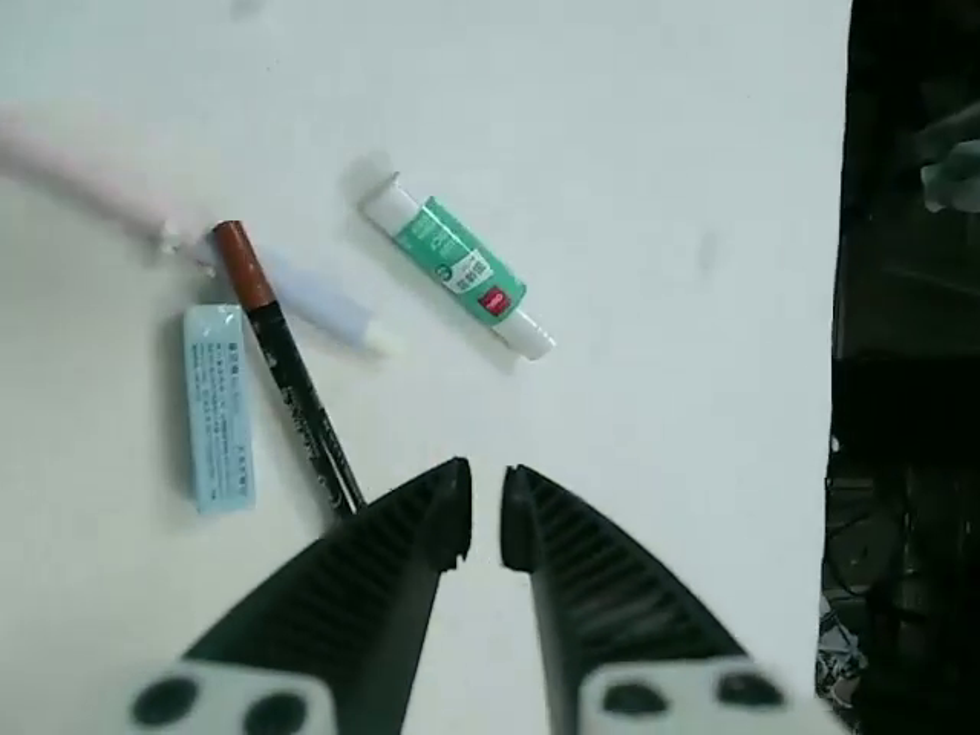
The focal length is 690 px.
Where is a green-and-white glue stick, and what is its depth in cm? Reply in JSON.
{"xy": [457, 276], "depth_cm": 25.5}
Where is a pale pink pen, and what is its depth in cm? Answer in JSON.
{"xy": [84, 167], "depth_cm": 20.3}
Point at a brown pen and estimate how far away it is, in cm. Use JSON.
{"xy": [287, 369], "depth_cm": 22.2}
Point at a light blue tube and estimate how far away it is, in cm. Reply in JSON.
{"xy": [219, 405], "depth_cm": 21.5}
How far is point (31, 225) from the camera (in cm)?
19.6
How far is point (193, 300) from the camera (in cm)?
21.9
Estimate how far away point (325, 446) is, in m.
0.228
